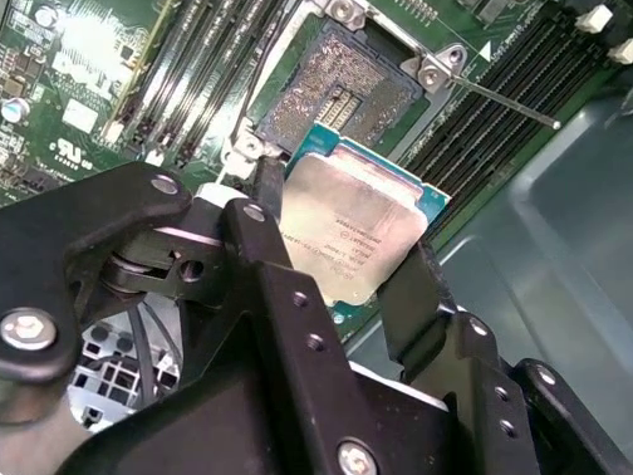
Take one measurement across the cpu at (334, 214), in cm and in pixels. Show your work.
True size: about 4.3 cm
Opposite edges: (283, 182), (403, 259)
Size in the image = sqrt((403 - 283)^2 + (259 - 182)^2) = 143 px
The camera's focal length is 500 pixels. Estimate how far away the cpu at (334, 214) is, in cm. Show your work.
Depth = focal length * true size / size in the image = 500 * 4.3 / 143 = 15.0 cm
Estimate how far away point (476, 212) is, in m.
0.254
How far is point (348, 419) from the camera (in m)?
0.067
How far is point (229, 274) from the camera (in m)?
0.104
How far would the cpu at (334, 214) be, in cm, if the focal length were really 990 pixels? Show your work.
Depth = focal length * true size / size in the image = 990 * 4.3 / 143 = 29.8 cm
